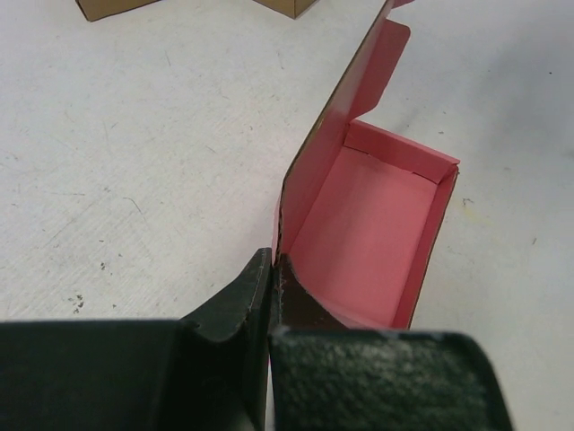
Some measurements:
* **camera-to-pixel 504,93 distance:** 29.0 cm
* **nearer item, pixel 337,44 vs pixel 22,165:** pixel 22,165
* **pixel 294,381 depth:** 3.0 cm
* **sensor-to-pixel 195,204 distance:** 24.6 cm
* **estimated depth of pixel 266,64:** 30.8 cm
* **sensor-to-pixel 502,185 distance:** 25.1 cm
